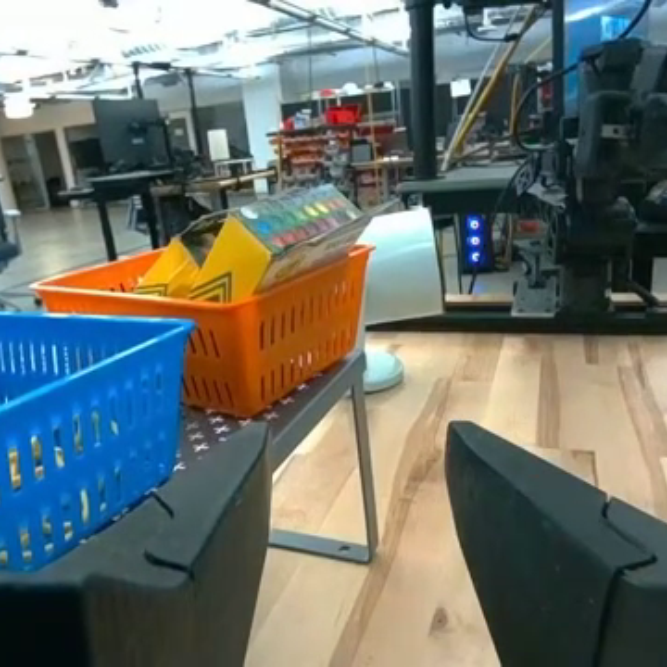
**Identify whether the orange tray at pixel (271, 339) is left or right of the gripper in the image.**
left

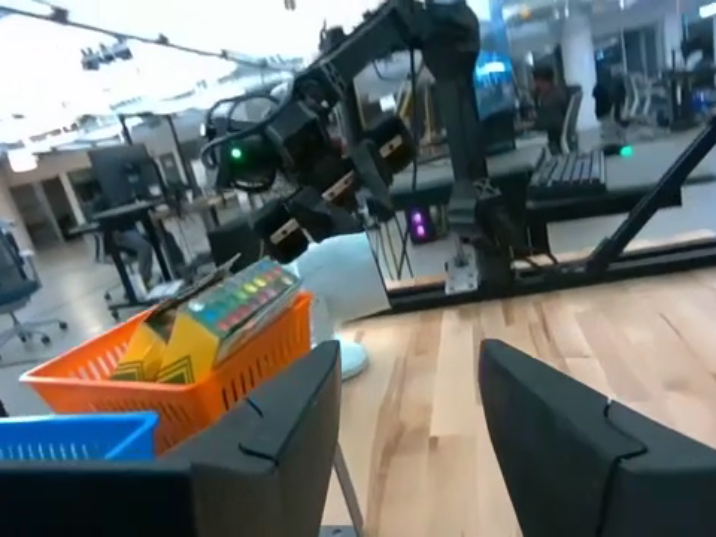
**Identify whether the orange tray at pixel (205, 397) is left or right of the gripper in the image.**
left

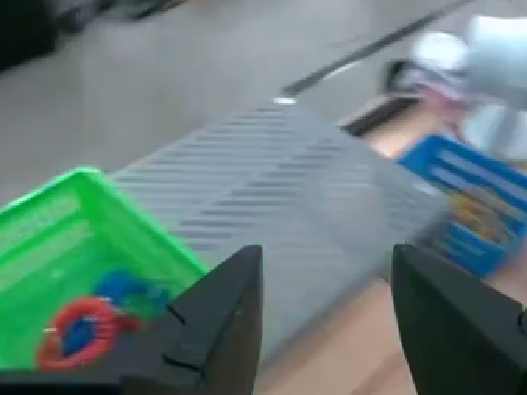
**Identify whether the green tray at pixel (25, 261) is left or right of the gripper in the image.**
left

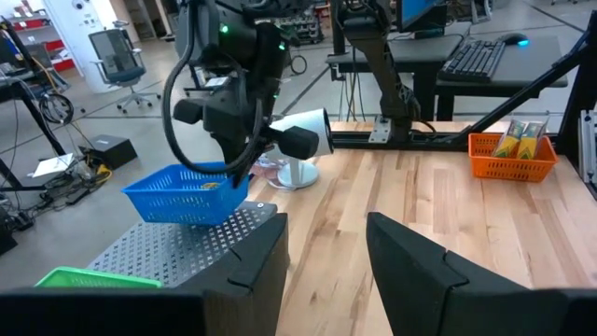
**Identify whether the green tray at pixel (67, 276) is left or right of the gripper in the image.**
left

